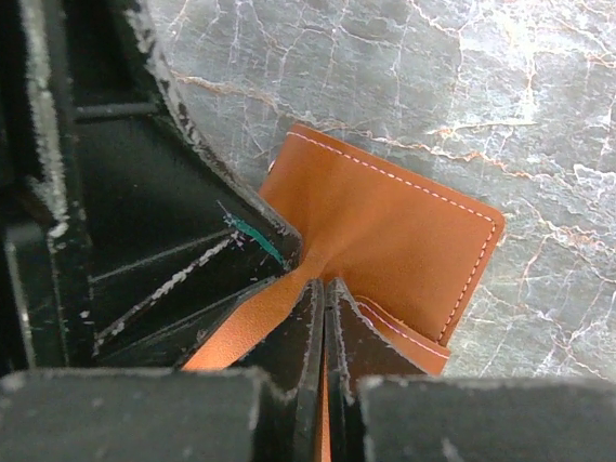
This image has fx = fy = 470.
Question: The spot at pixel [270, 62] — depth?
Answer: 16.5 cm

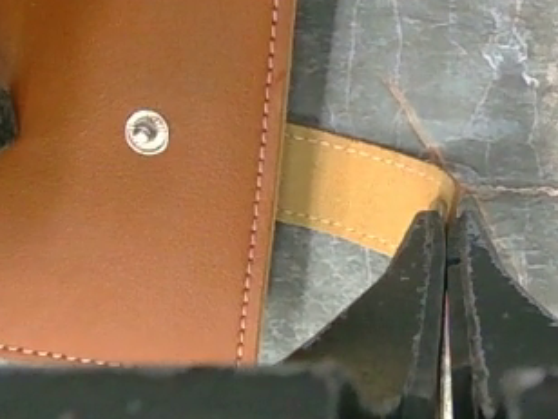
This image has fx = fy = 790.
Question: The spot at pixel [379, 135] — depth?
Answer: 16.6 cm

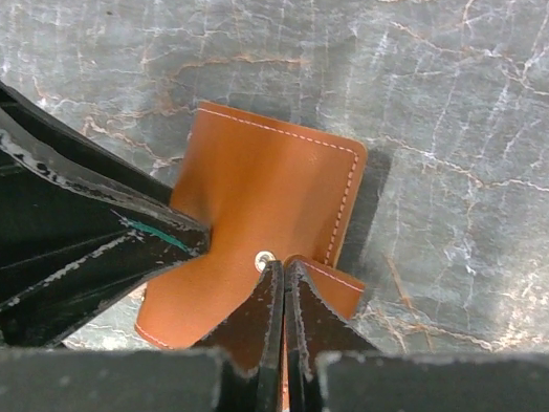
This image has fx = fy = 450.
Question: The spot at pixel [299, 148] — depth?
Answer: 16.6 cm

